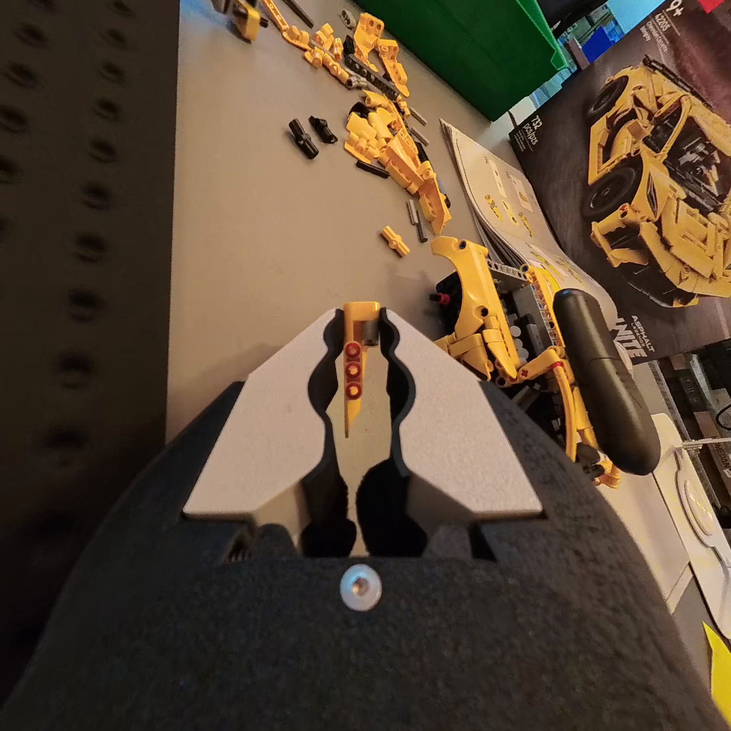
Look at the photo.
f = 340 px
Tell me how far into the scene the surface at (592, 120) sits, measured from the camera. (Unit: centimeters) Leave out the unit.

43.4

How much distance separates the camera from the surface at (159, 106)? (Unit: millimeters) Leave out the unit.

148

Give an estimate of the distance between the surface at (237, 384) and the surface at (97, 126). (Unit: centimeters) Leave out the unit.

12.1

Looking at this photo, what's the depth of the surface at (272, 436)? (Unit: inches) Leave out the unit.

3.1

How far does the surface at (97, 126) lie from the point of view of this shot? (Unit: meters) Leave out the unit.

0.127

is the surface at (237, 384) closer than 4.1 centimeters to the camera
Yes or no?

No

